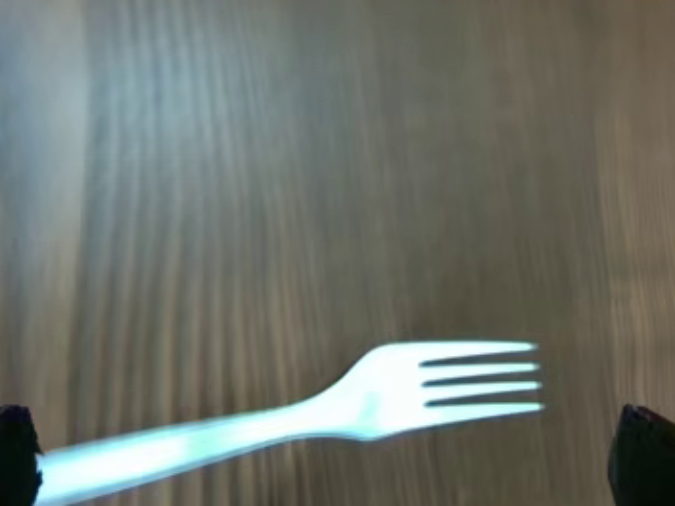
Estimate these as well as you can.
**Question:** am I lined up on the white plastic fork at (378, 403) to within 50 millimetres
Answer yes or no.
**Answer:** no

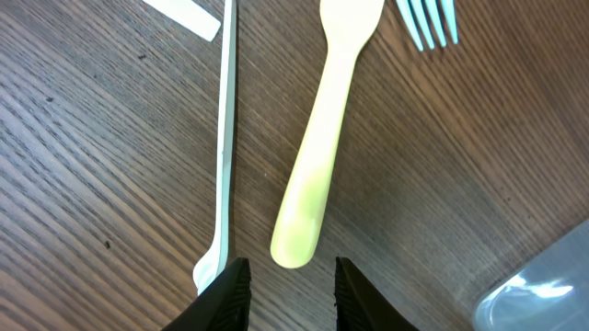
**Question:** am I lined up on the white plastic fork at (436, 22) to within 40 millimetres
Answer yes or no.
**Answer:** no

